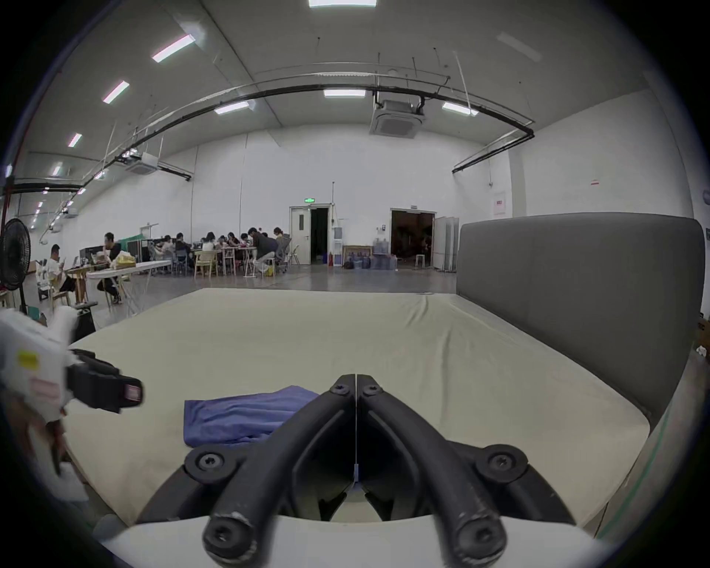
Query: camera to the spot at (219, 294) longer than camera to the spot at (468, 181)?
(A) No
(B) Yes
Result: (A) No
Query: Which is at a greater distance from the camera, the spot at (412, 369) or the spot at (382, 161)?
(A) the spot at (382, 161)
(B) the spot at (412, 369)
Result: (A) the spot at (382, 161)
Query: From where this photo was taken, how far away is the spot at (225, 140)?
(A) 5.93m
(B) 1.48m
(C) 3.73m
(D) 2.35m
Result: (A) 5.93m
